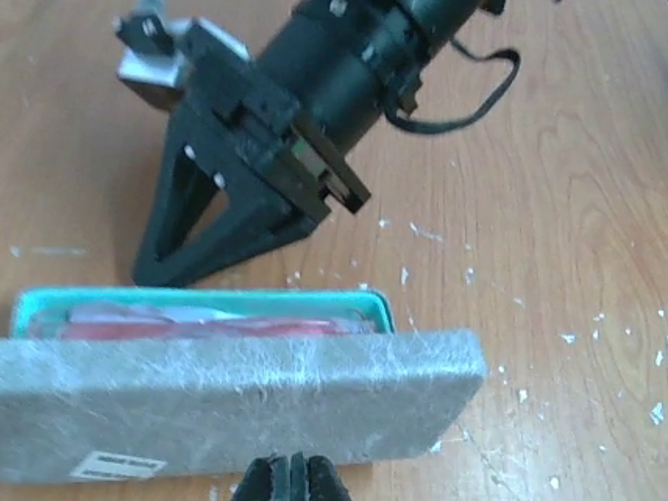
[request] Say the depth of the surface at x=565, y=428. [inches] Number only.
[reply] 11.5
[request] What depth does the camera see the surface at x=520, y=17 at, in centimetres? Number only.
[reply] 51.4
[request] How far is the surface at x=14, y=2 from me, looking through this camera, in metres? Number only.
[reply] 0.369
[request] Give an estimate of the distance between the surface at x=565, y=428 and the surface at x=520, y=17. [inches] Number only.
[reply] 13.9
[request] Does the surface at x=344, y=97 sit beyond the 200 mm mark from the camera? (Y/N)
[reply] Y
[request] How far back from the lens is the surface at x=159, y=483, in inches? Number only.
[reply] 8.9
